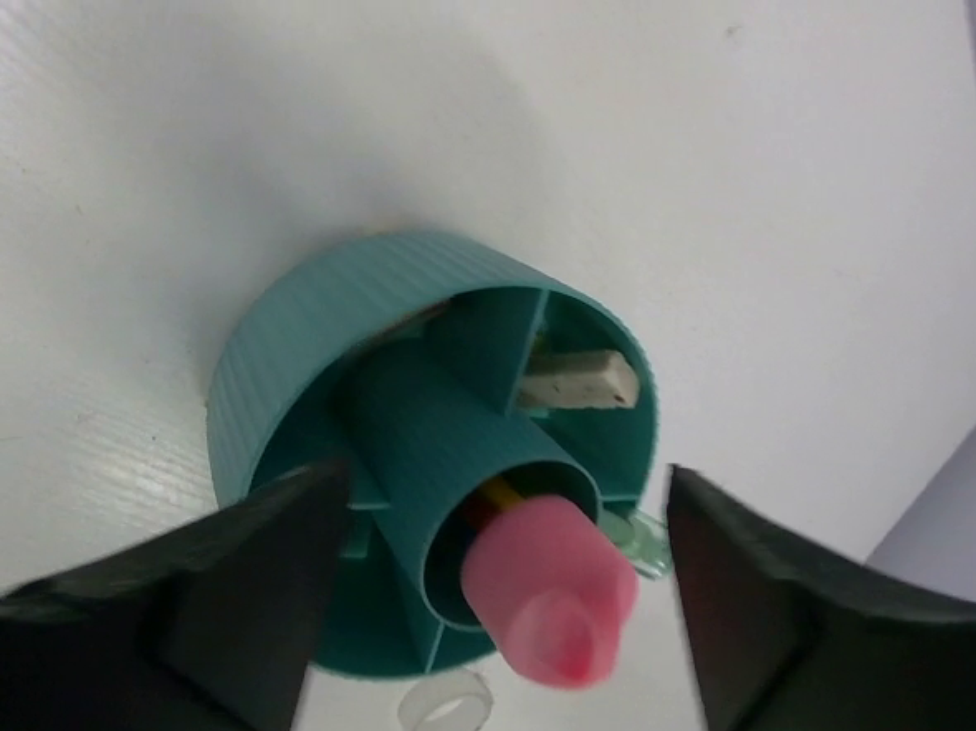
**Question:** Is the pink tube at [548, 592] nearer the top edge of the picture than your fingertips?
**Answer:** No.

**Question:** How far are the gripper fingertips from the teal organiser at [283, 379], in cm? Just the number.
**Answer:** 6.8

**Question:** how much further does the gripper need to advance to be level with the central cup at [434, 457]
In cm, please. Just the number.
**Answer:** 2.5

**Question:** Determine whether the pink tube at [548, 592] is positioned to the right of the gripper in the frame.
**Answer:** Yes.

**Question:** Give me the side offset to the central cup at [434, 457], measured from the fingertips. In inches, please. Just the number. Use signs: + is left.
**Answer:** 0.9

